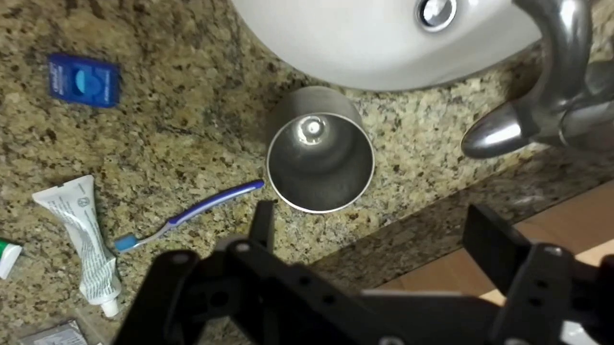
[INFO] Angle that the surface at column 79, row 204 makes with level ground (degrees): 48
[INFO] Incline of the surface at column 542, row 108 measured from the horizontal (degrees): 72
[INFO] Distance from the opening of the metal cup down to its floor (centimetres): 9
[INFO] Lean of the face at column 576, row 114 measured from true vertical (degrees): 11
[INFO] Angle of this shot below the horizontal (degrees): 67
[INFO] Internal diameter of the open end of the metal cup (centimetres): 7
